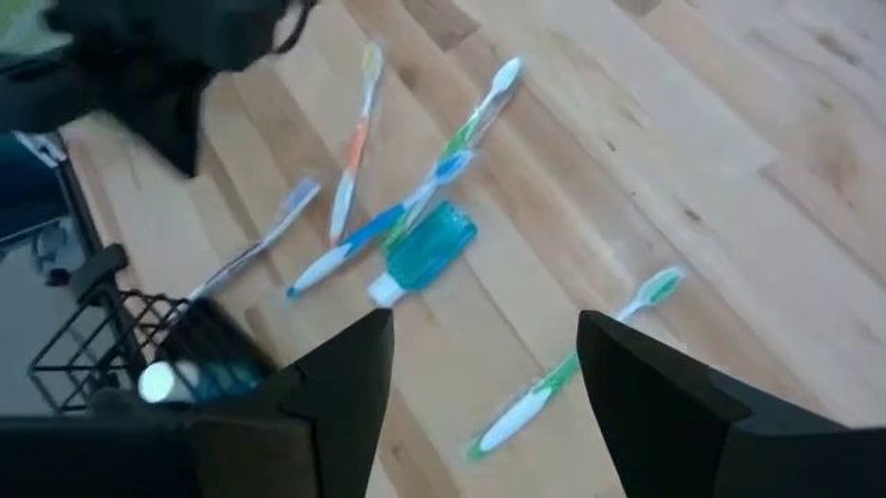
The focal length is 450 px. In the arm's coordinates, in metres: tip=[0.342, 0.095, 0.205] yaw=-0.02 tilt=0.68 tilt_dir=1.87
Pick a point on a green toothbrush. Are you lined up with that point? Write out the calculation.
Green toothbrush: at (568, 372)
Going straight down, the gripper lands at: (536, 360)
Gap right in the picture ≈ 0.021 m
Gap up in the picture ≈ -0.008 m
Picture right, in the arm's axes = (cos(yaw), sin(yaw)) = (cos(-0.02), sin(-0.02)) = (1.000, -0.020)
Picture up, in the arm's axes = (-sin(yaw), cos(yaw)) = (0.020, 1.000)
Move = gap right * picture right + gap up * picture up = 0.021 * (1.000, -0.020) + (-0.008) * (0.020, 1.000) = (0.021, -0.008) m
Goal = tip + move = (0.342, 0.095) + (0.021, -0.008) = (0.363, 0.087) m
Length of the move = sqrt(0.021^2 + (-0.008)^2) = 0.022 m
Lined up (within 0.02 m)? 0.022 >= 0.02, so no
